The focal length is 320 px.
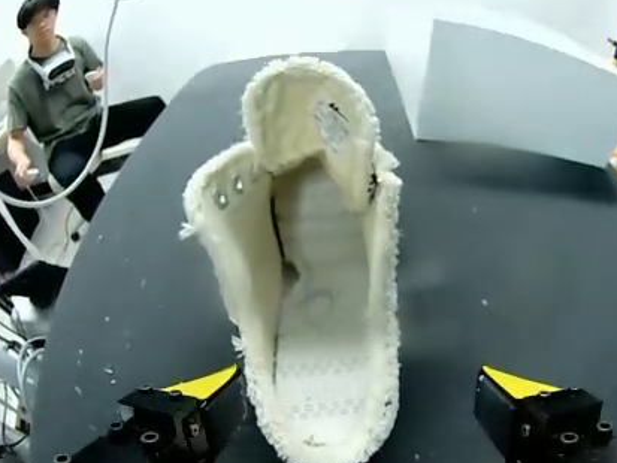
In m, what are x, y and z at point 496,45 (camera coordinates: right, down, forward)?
(0.168, -0.187, 0.225)

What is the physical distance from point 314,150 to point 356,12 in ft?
4.18

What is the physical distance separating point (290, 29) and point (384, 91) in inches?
40.31

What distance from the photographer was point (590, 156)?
0.930 feet

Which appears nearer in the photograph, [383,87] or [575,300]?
[575,300]

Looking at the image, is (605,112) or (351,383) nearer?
(351,383)

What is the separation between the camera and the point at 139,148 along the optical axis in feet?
1.26

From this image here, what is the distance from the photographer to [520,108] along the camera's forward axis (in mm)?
269

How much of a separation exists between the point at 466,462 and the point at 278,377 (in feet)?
0.39

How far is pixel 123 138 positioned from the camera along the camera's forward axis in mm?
989

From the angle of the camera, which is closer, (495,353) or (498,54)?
(495,353)

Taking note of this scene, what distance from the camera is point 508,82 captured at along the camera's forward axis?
0.25 metres

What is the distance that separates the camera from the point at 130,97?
1.36 metres

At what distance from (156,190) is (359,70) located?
1.227ft

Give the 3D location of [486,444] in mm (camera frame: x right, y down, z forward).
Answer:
(96, 120, 127)

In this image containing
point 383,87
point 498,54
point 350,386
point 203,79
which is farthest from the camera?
point 203,79

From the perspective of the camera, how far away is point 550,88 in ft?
0.79

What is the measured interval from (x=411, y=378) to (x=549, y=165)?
1.017ft

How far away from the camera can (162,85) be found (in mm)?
1334

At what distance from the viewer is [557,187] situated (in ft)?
0.87

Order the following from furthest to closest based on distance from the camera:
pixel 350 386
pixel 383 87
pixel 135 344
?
pixel 383 87
pixel 135 344
pixel 350 386

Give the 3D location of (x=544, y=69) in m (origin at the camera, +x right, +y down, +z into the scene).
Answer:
(0.229, -0.178, 0.226)

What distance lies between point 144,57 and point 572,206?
5.445ft
